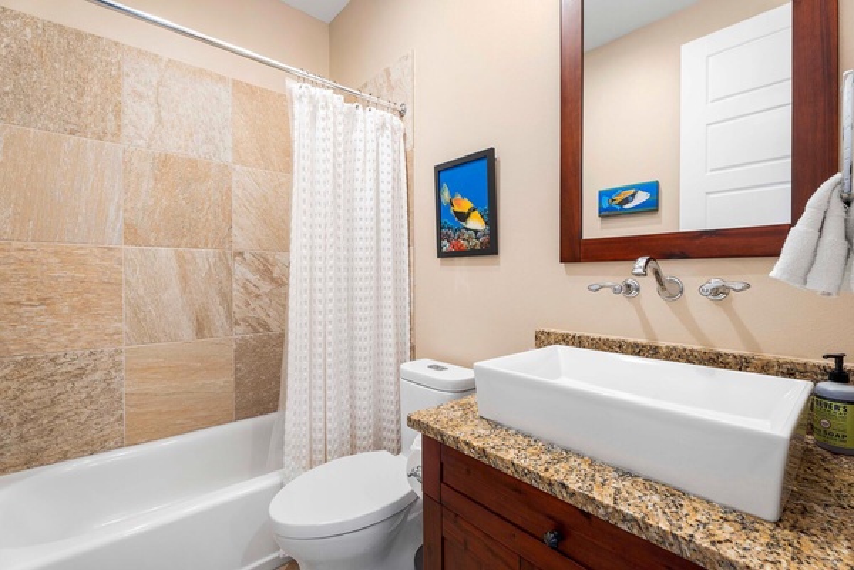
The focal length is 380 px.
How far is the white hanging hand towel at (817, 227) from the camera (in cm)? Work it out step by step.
Opposite edges: (836, 173), (835, 295)
Real size ≈ 22.2 cm
Size in the image = sqrt((836 - 835)^2 + (295 - 173)^2) = 122 px
Distance = focal length * real size / size in the image = 380 * 22.2 / 122 = 69.1 cm
